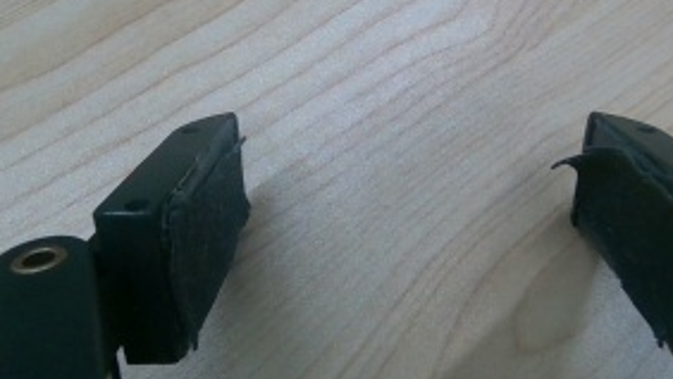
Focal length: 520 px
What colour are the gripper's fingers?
Black
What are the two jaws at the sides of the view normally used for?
Gripping and holding objects
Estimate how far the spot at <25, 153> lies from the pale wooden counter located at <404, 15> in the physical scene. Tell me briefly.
Straight line: 92 millimeters.
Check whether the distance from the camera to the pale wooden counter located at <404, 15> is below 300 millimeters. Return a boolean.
true
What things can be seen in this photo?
Two gripper fingers with worn pads above a bare wood-grain surface.
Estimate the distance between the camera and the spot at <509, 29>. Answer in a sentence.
It's about 122 millimeters away.
